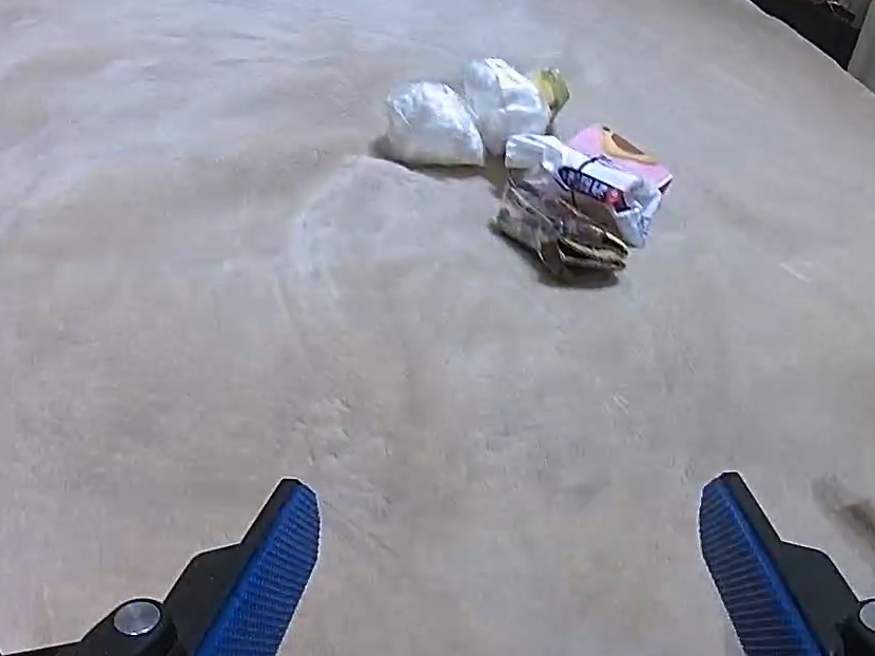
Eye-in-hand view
Grasp planning: width of the white plastic bag at pixel [431, 128] in cm? Digits only.
4.9
